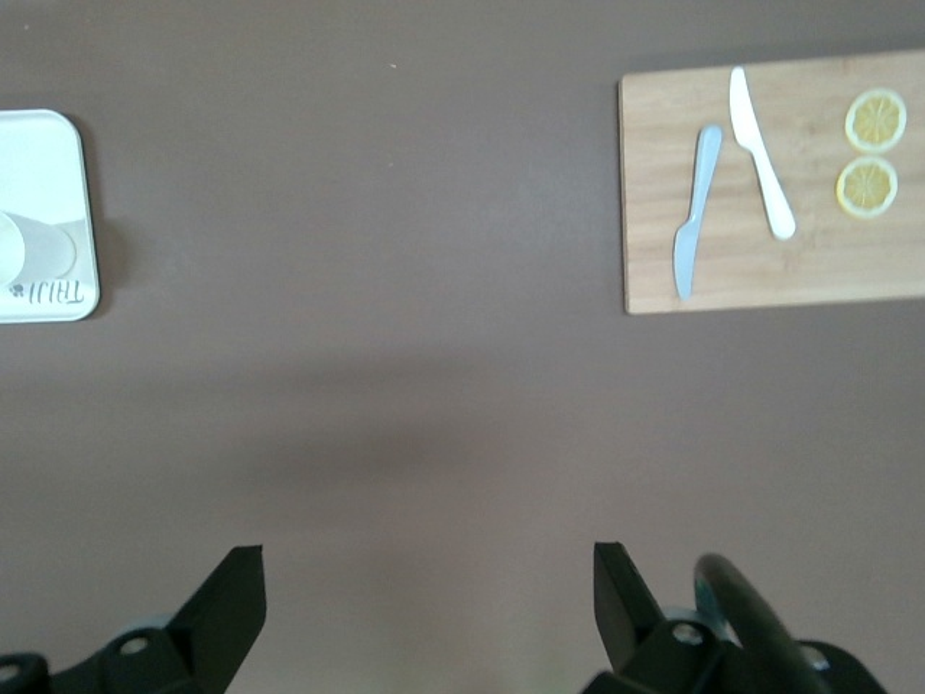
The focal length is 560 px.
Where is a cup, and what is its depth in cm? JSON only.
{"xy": [36, 249], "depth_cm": 55.2}
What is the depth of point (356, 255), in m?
0.600
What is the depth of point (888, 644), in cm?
63.6
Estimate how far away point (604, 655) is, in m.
0.649
